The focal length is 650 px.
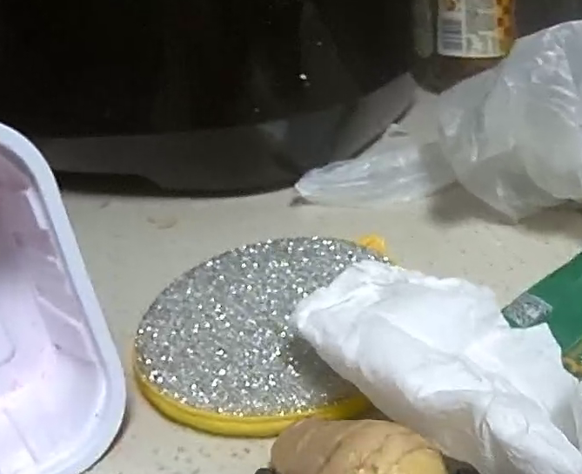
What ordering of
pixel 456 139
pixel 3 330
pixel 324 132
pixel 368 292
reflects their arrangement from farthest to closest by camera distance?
pixel 324 132, pixel 456 139, pixel 3 330, pixel 368 292

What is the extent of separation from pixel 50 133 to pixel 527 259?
29.0cm

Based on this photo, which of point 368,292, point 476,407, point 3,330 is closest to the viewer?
point 476,407

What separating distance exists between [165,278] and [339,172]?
4.55 inches

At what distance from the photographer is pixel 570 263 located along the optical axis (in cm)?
25.1

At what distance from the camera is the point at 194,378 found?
21.8 centimetres

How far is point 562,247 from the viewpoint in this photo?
0.932ft

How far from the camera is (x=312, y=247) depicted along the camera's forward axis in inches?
11.07

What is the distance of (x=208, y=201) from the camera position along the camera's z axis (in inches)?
14.96

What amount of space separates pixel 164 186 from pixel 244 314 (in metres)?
0.16

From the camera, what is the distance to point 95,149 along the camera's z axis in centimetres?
38.2

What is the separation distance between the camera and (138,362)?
23.1cm

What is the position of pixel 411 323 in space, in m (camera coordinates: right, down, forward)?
(0.033, 0.024, 0.178)

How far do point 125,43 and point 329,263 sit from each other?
0.17m

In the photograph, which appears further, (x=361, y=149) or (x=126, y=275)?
(x=361, y=149)

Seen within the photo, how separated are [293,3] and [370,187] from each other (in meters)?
0.11

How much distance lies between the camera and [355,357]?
0.572ft

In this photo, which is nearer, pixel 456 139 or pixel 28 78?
pixel 456 139

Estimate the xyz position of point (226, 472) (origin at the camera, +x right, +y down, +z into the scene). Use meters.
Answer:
(-0.021, 0.072, 0.194)

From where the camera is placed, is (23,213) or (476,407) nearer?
(476,407)

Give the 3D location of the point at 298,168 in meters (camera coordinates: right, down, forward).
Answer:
(0.004, -0.039, 0.373)

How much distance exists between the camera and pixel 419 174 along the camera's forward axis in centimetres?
35.6

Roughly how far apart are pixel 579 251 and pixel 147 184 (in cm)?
27.2
